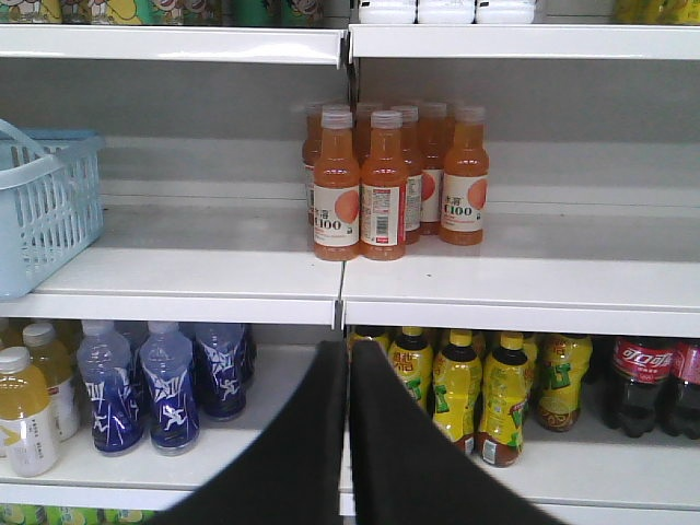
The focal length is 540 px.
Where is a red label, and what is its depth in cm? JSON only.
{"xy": [648, 365], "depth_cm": 79.3}
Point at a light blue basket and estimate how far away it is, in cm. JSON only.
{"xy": [51, 221], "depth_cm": 66.6}
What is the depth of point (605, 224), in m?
0.879
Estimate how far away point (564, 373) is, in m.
0.814
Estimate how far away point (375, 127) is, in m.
0.694
